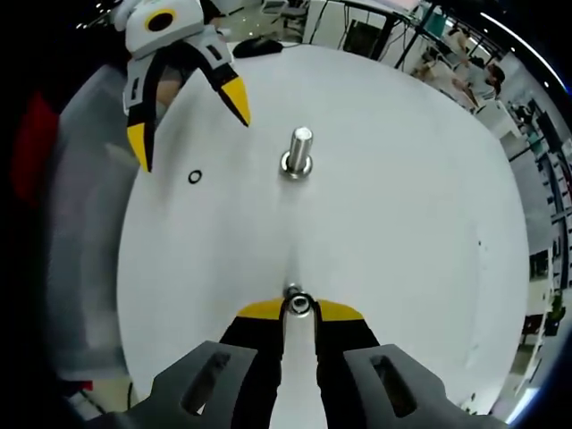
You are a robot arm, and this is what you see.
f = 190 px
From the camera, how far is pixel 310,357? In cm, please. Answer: approximately 16.3 centimeters
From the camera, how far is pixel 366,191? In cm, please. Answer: approximately 22.1 centimeters
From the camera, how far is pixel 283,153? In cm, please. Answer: approximately 20.5 centimeters
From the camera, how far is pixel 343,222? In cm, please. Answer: approximately 20.6 centimeters
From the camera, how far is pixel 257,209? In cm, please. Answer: approximately 20.1 centimeters
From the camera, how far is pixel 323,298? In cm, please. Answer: approximately 18.2 centimeters
